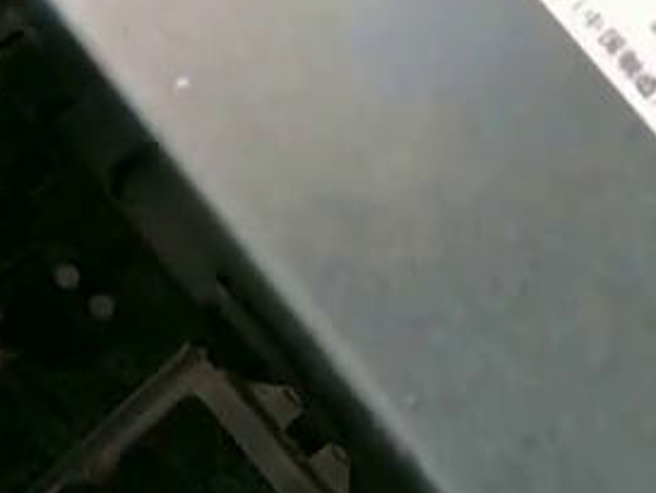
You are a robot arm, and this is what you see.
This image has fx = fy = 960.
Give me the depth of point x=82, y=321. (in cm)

Depth: 18.5 centimetres.

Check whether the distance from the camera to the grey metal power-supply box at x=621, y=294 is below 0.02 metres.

no

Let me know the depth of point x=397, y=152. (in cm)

4.6 centimetres, roughly.

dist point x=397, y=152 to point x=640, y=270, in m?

0.013 metres

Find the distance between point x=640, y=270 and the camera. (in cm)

Estimated at 4.5 centimetres.

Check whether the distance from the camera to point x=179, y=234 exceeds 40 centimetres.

no

